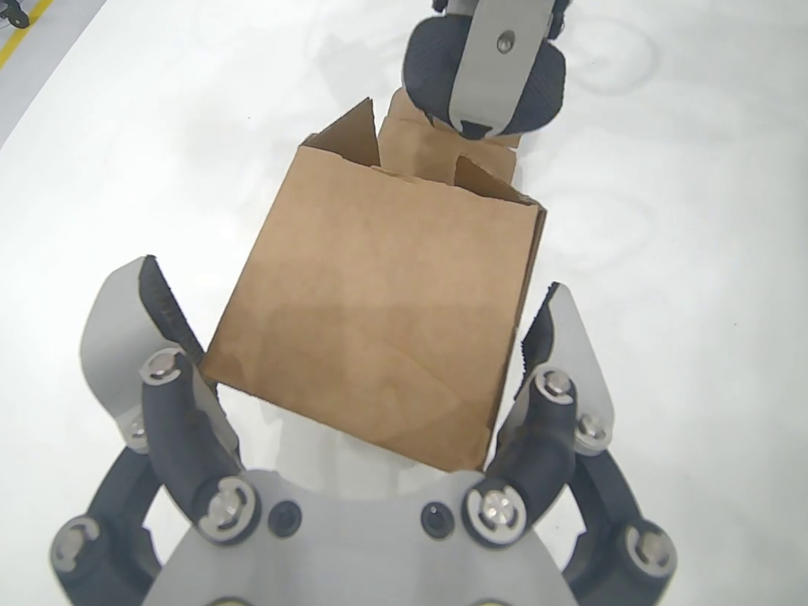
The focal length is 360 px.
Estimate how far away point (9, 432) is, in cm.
17.7
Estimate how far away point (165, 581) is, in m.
0.049
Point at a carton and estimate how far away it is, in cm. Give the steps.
Pixel: (372, 315)
Edges: (262, 228), (515, 331)
Apparent span = sqrt((515 - 262)^2 + (331 - 228)^2) = 273 px
Physical span ≈ 8.0 cm
Depth = focal length * physical span / apparent span = 360 * 8.0 / 273 = 10.5 cm
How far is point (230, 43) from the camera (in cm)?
25.4
